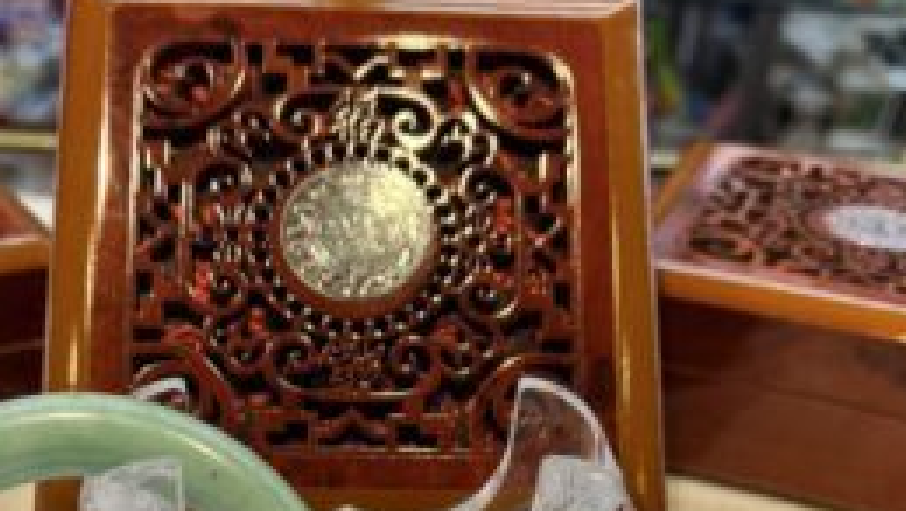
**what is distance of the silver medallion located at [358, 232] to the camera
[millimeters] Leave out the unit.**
376

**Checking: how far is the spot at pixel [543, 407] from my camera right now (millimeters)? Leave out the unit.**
369

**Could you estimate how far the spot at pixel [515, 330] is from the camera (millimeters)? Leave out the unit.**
376

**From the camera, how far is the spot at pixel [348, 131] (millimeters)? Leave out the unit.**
379

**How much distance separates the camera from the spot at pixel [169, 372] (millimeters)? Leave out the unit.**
368

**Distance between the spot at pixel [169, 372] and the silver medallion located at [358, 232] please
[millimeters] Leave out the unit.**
38

